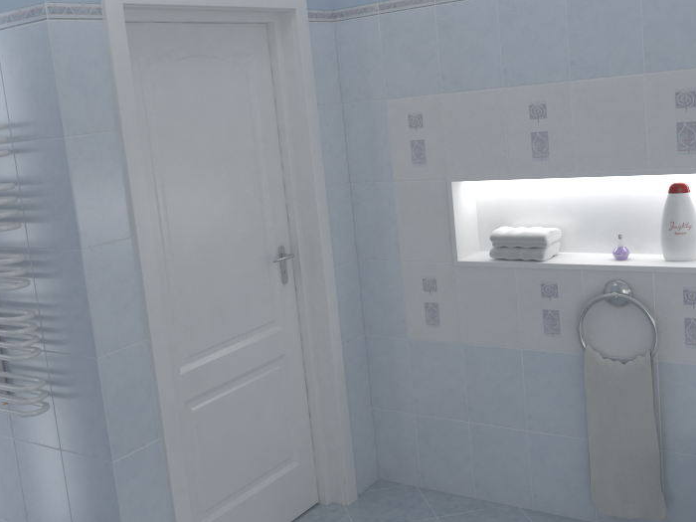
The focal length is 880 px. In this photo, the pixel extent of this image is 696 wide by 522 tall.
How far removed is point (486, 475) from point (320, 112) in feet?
5.34

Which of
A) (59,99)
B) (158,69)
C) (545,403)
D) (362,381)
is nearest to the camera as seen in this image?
(59,99)

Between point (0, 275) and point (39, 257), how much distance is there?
14 centimetres

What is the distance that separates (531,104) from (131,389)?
1720mm

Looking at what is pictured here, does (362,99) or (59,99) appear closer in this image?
(59,99)

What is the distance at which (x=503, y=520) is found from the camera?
3.51 m

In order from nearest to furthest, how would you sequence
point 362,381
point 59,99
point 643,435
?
point 59,99
point 643,435
point 362,381

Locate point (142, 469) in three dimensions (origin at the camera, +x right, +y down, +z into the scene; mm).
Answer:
(-654, 664, 2798)

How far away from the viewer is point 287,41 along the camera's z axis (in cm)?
342

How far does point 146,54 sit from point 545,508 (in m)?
2.30

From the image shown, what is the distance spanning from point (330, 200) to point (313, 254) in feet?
0.77

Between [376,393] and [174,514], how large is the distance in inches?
48.3

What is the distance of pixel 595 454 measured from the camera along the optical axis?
3283mm

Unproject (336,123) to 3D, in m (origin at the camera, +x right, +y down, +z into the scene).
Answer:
(-0.05, -0.57, 3.64)

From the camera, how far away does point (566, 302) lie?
3304 mm

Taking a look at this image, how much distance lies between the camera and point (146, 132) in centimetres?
292

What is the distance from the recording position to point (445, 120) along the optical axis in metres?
3.42

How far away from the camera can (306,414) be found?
370 cm

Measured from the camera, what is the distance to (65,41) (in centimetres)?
250

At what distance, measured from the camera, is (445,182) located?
3475mm

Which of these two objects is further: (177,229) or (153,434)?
(177,229)

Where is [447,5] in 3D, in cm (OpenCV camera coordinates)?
(38, -96, 331)

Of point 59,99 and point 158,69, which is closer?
point 59,99
